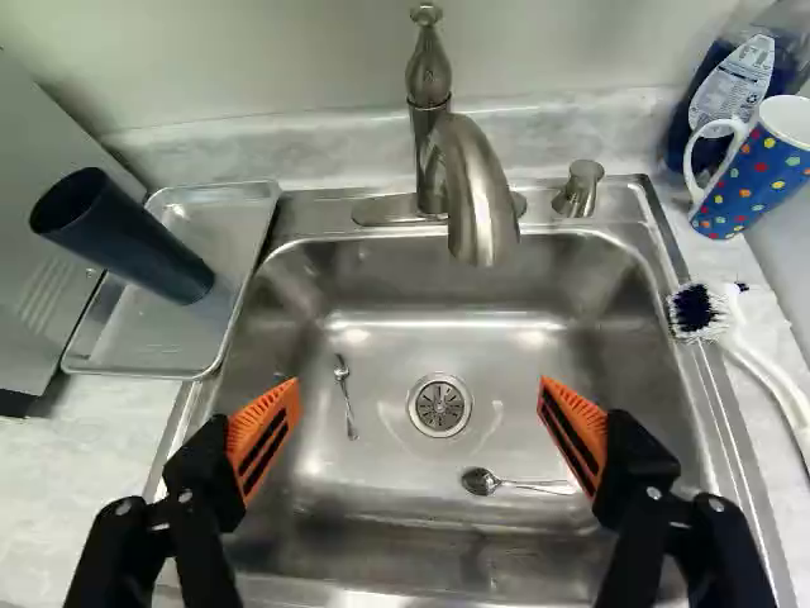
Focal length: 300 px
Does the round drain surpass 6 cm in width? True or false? True.
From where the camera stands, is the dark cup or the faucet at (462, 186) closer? The faucet.
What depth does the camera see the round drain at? 55.0 cm.
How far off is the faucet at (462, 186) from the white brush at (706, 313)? 28.9 cm.
